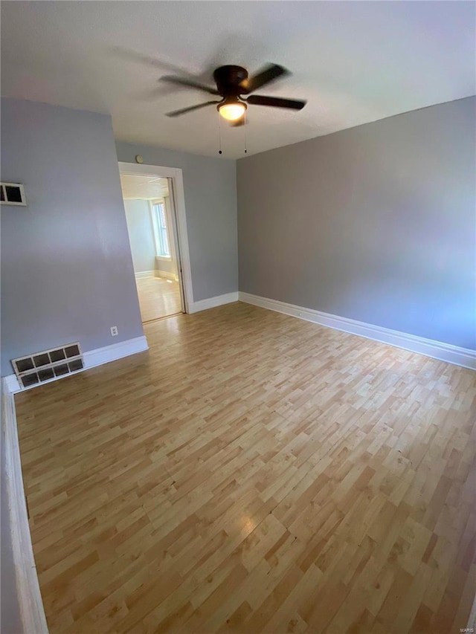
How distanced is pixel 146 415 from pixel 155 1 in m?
2.50

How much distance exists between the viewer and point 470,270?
2.51 meters

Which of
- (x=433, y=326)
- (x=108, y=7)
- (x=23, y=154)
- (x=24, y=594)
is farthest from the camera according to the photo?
(x=433, y=326)

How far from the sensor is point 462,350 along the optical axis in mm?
2672

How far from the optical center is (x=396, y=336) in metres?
3.14

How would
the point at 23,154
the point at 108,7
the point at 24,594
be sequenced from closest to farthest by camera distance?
the point at 24,594, the point at 108,7, the point at 23,154

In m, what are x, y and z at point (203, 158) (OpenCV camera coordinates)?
(-0.55, -2.50, 4.12)

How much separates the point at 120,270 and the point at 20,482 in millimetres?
2039

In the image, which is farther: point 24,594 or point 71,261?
point 71,261

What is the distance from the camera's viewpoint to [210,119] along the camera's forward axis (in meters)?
2.60

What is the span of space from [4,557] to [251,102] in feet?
8.90

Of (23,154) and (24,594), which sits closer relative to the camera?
(24,594)

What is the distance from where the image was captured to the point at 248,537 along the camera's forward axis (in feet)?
4.23

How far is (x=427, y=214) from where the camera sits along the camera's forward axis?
105 inches

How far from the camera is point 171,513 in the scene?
1408 millimetres

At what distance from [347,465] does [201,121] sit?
327 cm

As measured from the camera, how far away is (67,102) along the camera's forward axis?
223cm

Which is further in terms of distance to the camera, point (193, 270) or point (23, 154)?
point (193, 270)

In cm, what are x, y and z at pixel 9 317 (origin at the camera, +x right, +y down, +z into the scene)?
(-207, 1, 237)

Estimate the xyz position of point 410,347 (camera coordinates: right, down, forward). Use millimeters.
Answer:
(2013, 355, 3041)

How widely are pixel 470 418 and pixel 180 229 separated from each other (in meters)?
4.08

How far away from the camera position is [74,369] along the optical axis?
2.79 metres

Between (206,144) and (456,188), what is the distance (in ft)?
9.49
